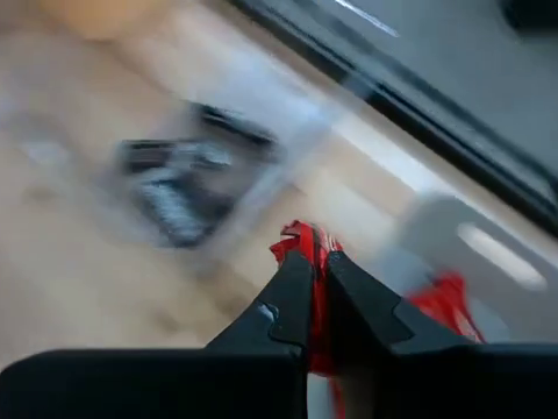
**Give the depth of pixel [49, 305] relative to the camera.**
Around 26.3 centimetres.

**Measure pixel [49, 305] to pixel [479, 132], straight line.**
Around 40.6 centimetres, point to point.

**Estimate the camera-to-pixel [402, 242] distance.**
About 31.2 centimetres from the camera.

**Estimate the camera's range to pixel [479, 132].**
Pixel [479, 132] sits about 37.7 centimetres away.

